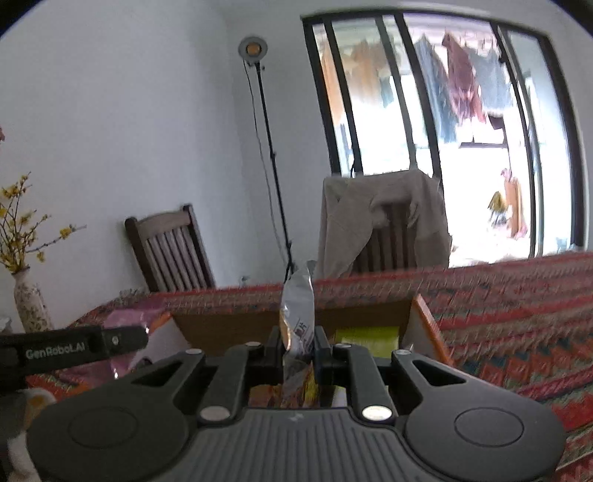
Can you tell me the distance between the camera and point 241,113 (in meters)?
1.681

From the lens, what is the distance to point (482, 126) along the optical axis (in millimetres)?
2585

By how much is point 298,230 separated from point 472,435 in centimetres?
182.5

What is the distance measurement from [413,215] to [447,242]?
0.576 ft

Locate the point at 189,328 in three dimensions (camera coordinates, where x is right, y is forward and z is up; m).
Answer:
(-0.151, 0.362, -0.085)

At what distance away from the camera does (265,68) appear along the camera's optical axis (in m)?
1.557

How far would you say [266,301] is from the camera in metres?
0.533

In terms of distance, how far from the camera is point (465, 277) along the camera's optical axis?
18.32 inches

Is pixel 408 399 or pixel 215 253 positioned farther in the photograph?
pixel 215 253

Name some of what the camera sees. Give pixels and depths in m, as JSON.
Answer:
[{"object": "green packet", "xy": [367, 337], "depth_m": 0.218}]

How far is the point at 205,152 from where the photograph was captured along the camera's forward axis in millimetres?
1316

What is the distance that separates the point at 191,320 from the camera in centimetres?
35.8

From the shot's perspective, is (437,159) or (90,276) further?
(437,159)

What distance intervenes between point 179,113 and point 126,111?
0.378 meters

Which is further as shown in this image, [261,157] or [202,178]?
[261,157]

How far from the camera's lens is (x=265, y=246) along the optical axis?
1.923 meters

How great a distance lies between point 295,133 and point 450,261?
129.6 centimetres

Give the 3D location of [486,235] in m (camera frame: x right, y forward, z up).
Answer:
(2.496, 3.018, 0.431)
